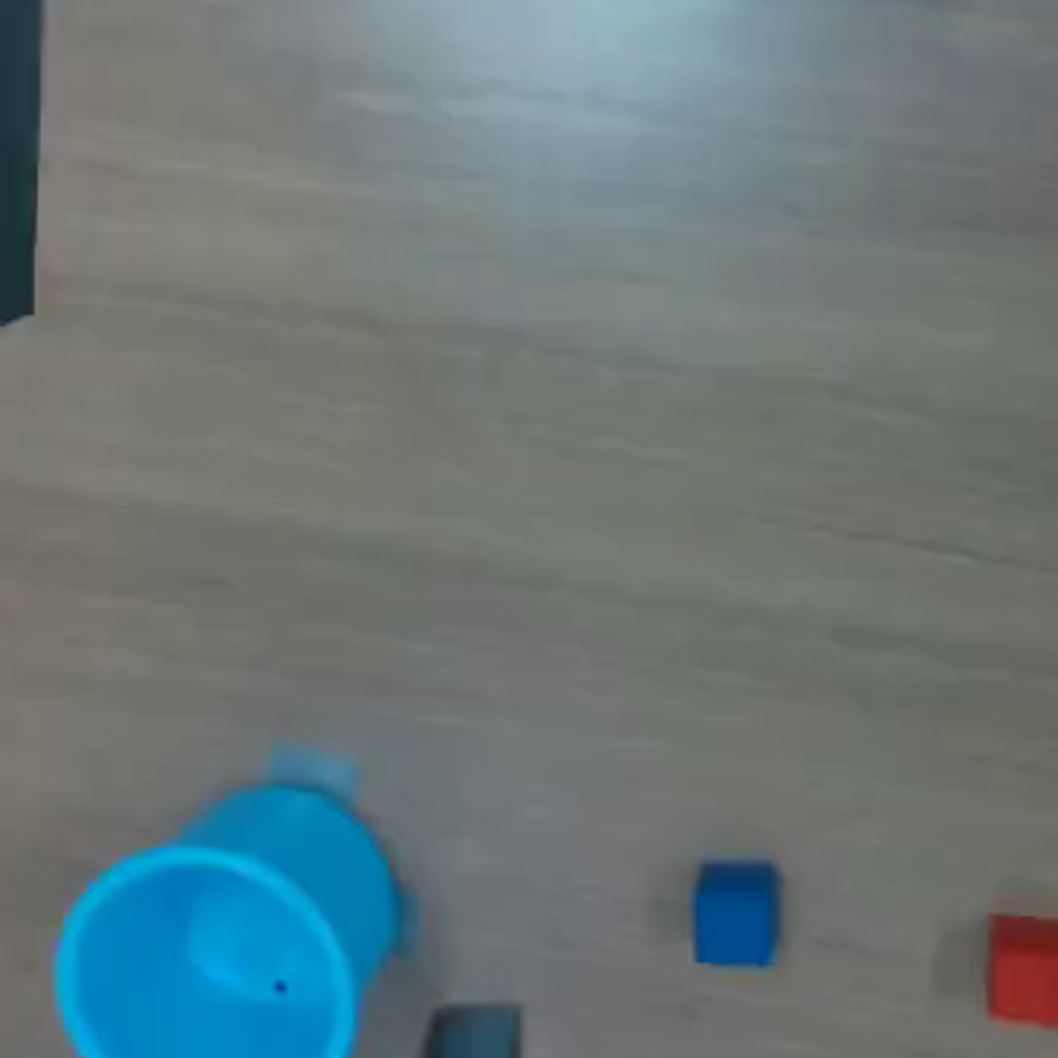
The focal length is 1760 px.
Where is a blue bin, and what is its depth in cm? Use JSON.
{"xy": [218, 958], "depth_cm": 63.9}
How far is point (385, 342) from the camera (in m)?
0.590
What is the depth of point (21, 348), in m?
0.610
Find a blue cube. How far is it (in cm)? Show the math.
Location: (738, 894)
Endpoints: (737, 862), (737, 966)
Apparent span = 966 - 862 = 104 px
Real span ≈ 3.4 cm
Distance = focal length × real span / apparent span = 1760 × 3.4 / 104 = 57.5 cm
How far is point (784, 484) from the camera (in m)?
0.579
